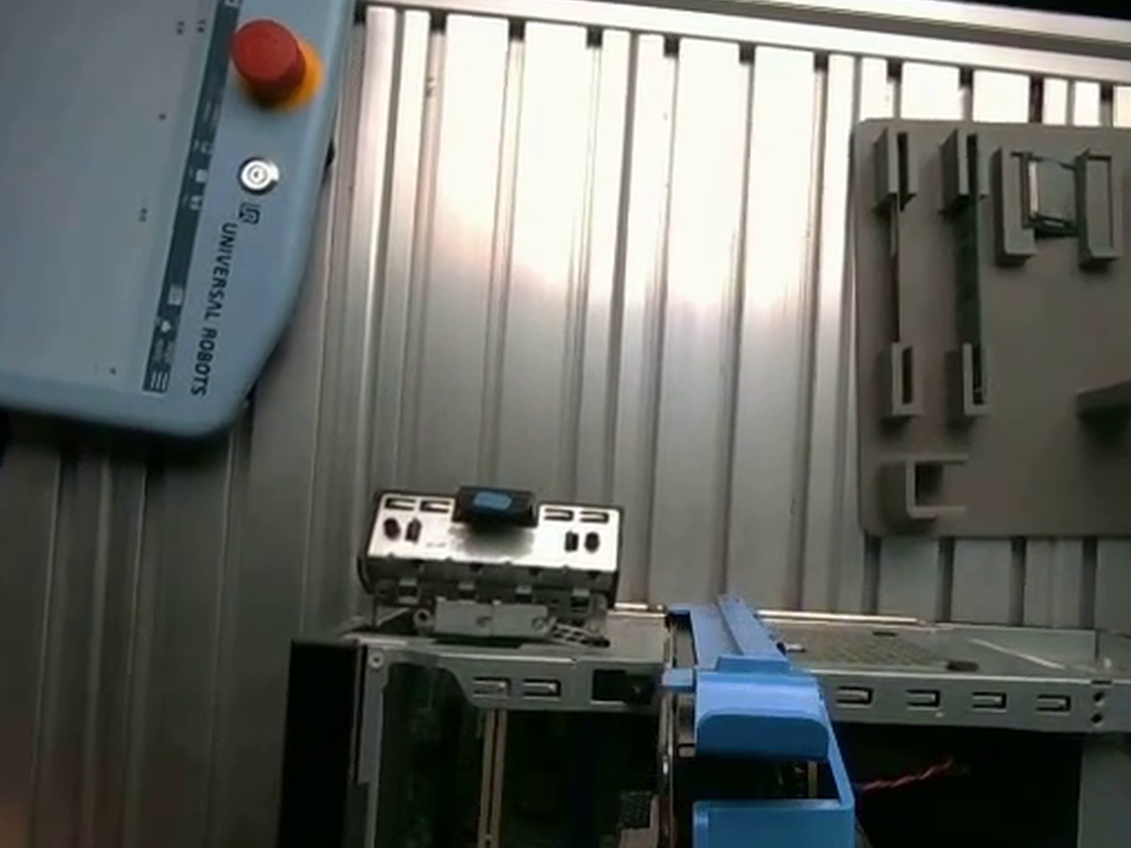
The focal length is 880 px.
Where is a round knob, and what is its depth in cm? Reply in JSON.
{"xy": [268, 54], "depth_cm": 38.2}
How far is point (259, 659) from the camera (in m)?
0.428
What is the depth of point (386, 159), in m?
0.441
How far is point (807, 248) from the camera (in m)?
0.459
